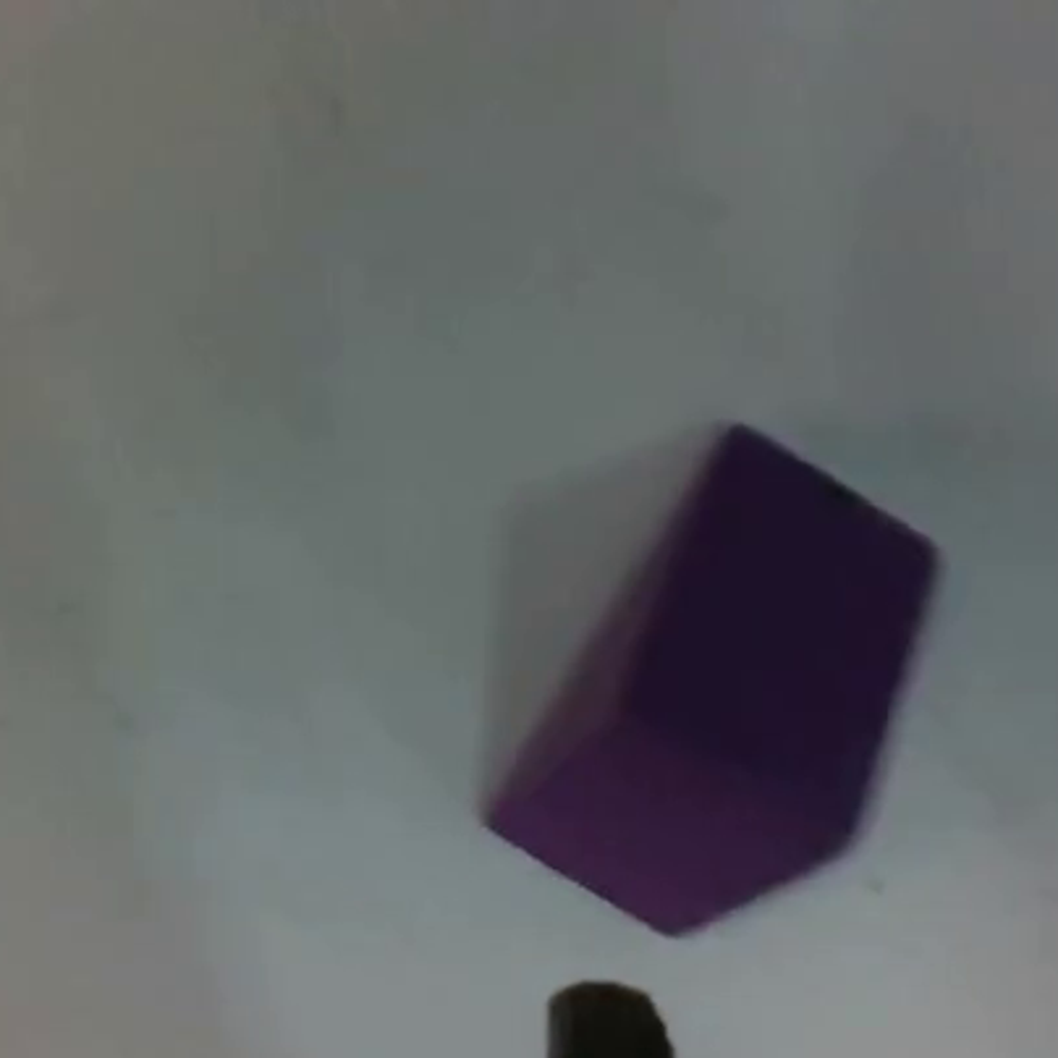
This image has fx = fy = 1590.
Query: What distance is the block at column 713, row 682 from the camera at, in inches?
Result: Maybe 6.6 in.
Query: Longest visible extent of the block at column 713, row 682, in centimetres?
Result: Estimated 5.7 cm.
